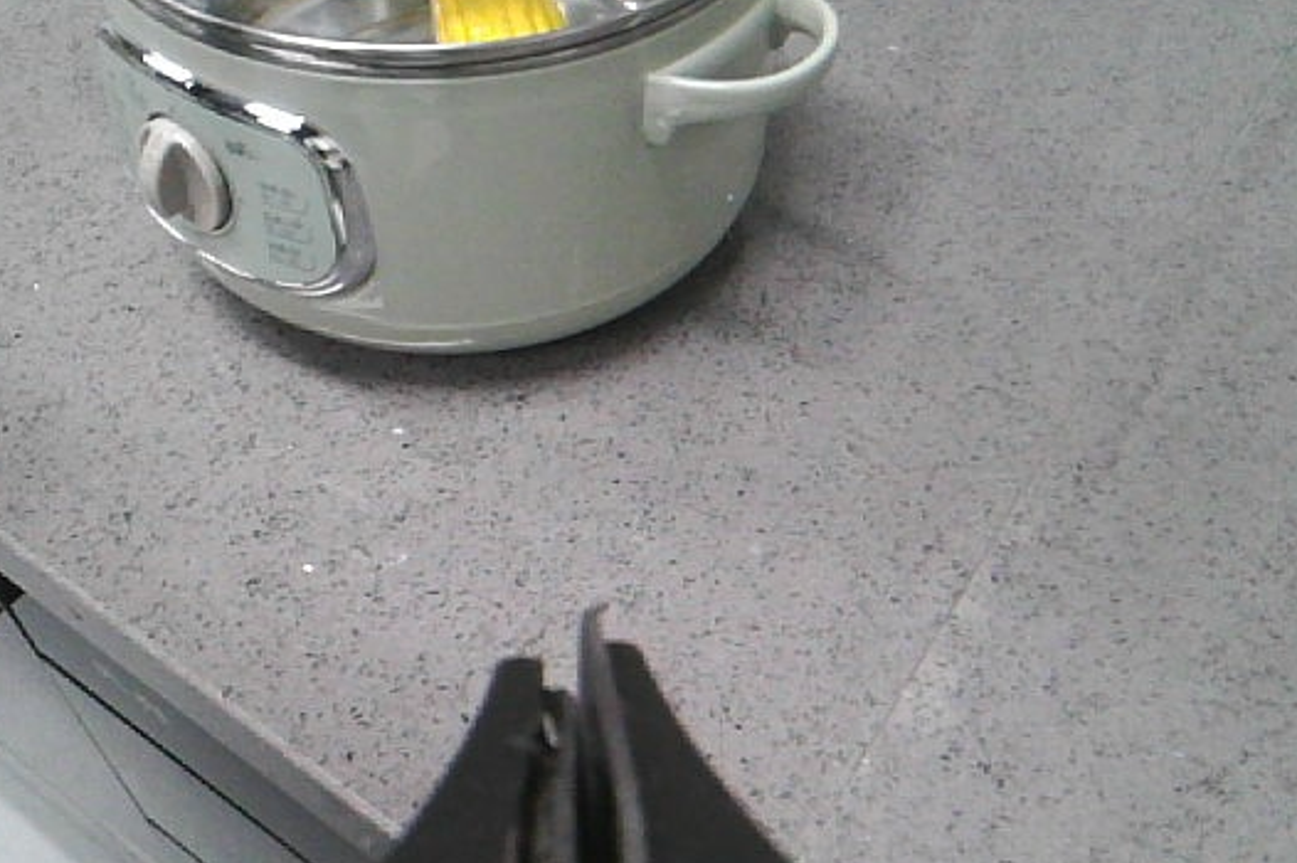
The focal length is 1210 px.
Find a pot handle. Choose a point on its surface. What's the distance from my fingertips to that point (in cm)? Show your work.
Where the fingertips would meet: pixel (580, 745), depth ≈ 11.7 cm
Pot handle: pixel (681, 97), depth ≈ 36.5 cm
Ahead = object depth - fingertip depth = 36.5 - 11.7 = 24.8 cm
Right of the fingertips ≈ 3.7 cm
Down from the fingertips ≈ -12.7 cm
Total distance = sqrt(ahead^2 + right^2 + down^2) = sqrt(24.8^2 + 3.7^2 + (-12.7)^2) = 28.1 cm
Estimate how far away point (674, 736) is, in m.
0.095
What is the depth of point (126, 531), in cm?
40.7
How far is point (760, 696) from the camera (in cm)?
36.6
